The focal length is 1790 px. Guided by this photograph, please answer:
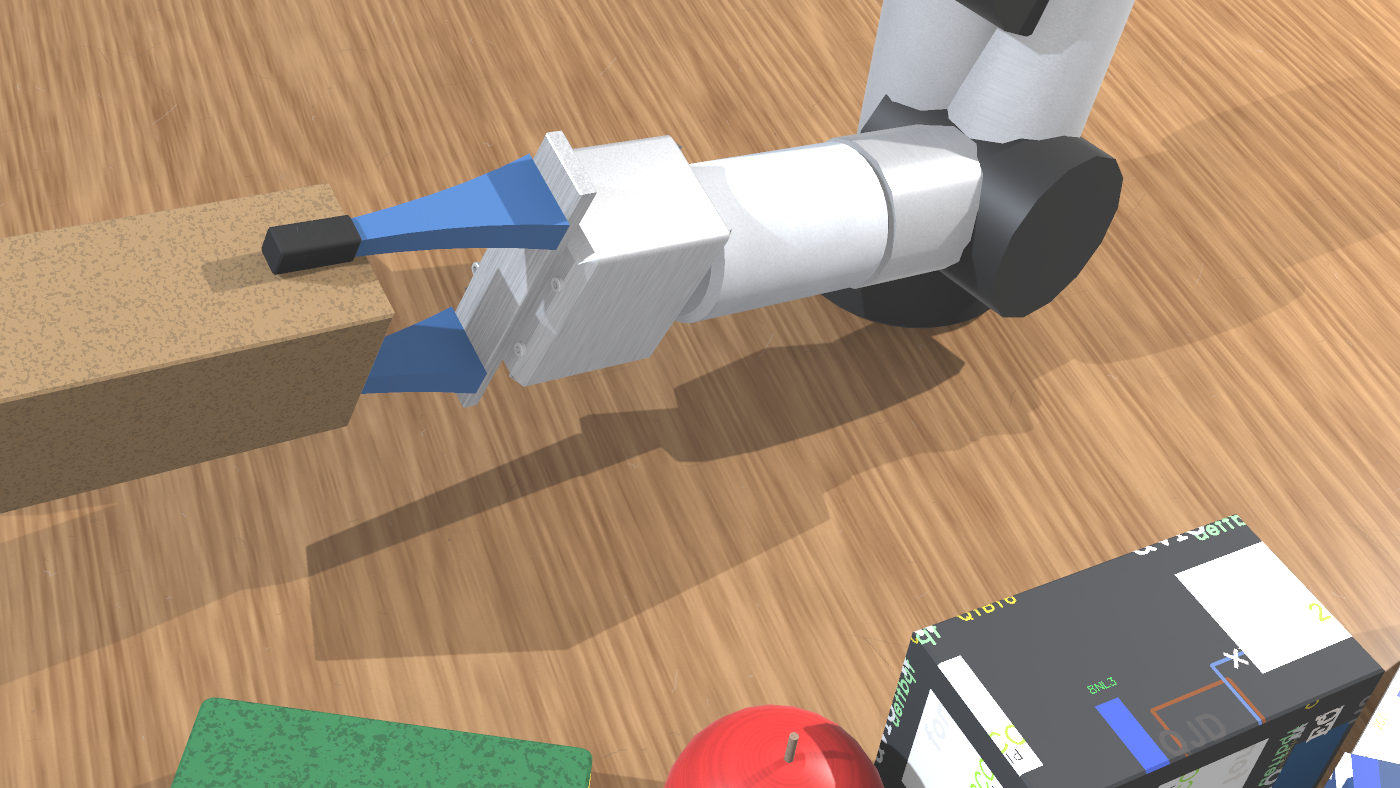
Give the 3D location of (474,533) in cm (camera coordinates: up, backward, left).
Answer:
(-4.7, -59.9, 7.5)

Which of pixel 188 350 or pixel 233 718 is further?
pixel 233 718

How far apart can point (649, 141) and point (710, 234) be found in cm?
3.8

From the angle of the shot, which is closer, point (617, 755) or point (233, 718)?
point (233, 718)

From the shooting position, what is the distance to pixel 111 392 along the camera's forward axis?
44.6cm

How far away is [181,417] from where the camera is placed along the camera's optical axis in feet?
1.55

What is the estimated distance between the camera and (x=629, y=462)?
631 millimetres

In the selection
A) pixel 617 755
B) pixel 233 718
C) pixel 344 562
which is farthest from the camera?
pixel 344 562

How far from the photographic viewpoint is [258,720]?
500 mm

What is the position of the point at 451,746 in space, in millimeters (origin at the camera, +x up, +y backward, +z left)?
(-99, -500, 69)

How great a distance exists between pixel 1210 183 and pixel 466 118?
329mm

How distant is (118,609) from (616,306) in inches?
7.19

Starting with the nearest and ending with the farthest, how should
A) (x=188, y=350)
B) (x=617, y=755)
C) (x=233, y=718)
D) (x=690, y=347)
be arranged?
(x=188, y=350) < (x=233, y=718) < (x=617, y=755) < (x=690, y=347)

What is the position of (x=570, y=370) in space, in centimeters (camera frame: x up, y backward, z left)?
(0.8, -57.6, 4.2)

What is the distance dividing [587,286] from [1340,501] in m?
0.30

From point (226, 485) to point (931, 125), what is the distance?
27.8cm

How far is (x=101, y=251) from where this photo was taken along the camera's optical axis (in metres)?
0.46

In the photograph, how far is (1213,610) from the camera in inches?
19.80

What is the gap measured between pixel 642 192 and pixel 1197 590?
0.657 feet

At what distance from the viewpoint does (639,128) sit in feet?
2.56

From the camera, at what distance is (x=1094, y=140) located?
2.657ft

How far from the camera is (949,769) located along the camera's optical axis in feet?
1.60

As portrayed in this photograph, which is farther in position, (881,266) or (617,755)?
(881,266)
